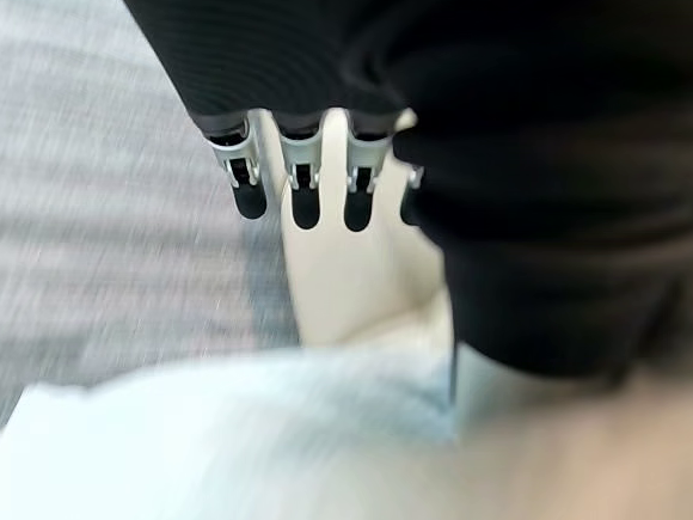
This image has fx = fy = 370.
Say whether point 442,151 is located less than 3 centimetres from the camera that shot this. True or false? false
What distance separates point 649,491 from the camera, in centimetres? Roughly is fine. It's about 8 centimetres away.
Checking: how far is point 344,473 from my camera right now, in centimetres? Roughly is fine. About 11 centimetres from the camera.
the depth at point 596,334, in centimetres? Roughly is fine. Somewhere near 8 centimetres.
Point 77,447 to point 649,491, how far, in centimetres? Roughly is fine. It's about 22 centimetres.
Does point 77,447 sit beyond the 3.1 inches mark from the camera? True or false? true
